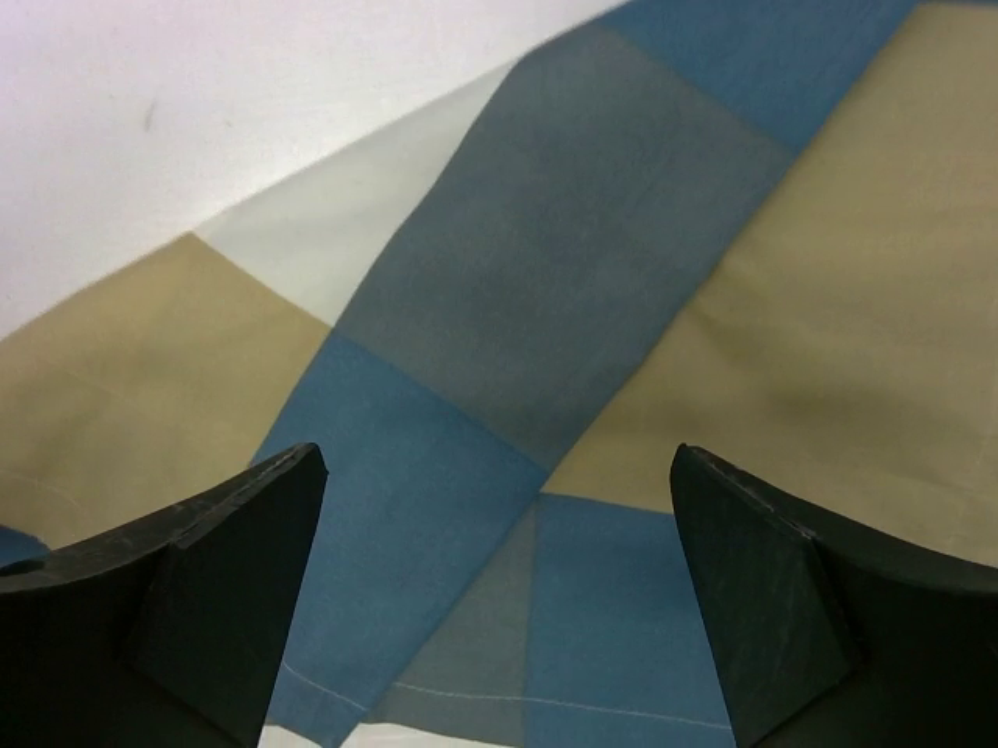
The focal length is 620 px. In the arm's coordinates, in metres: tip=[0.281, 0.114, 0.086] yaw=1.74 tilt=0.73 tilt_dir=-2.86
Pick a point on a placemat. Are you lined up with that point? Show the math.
Placemat: at (702, 312)
Spot straight below the gripper: (518, 400)
Gap right in the image ≈ 0.066 m
Gap up in the image ≈ 0.033 m
Image right, in the arm's axes = (cos(yaw), sin(yaw)) = (cos(1.74), sin(1.74)) = (-0.168, 0.986)
Image up, in the arm's axes = (-sin(yaw), cos(yaw)) = (-0.986, -0.168)
Move = gap right × image right + gap up × image up = 0.066 × (-0.168, 0.986) + 0.033 × (-0.986, -0.168) = (-0.044, 0.060) m
New position = tip + move = (0.281, 0.114) + (-0.044, 0.060) = (0.237, 0.174) m
Distance to move = √((-0.044)² + 0.060²) = 0.074 m
Lined up (within 0.02 m)? 0.074 ≥ 0.02, so no
